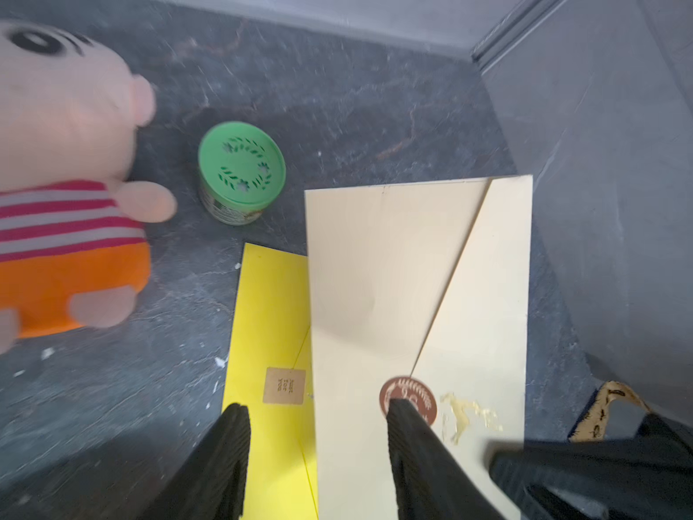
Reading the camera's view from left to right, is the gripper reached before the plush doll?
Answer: no
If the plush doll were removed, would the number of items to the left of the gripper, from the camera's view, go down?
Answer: yes
